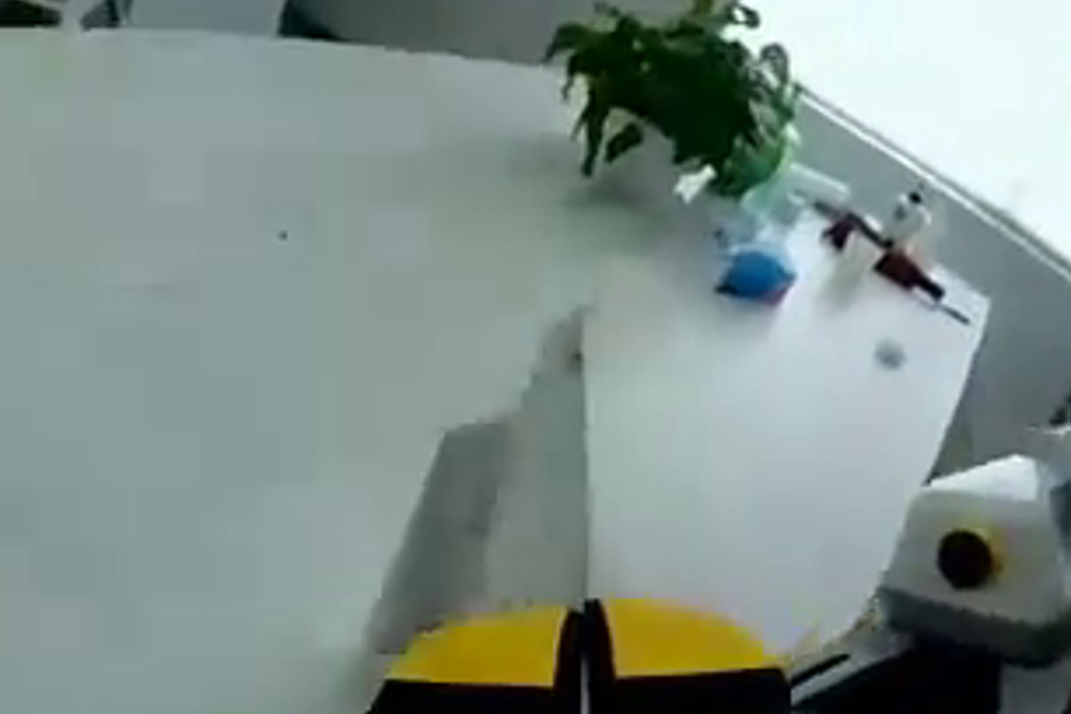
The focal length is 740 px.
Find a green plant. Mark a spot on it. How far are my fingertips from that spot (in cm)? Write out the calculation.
Where the fingertips would meet: at (538, 547), depth: about 12.4 cm
Green plant: at (684, 78), depth: about 101.2 cm
Ahead = object depth - fingertip depth = 101.2 - 12.4 = 88.8 cm
Right of the fingertips: about 18.7 cm
Down from the fingertips: about -30.8 cm
Distance = sqrt(ahead^2 + right^2 + down^2) = sqrt(88.8^2 + 18.7^2 + (-30.8)^2) = 95.8 cm
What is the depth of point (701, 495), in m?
0.585
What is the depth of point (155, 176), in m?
0.661
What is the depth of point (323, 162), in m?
0.839
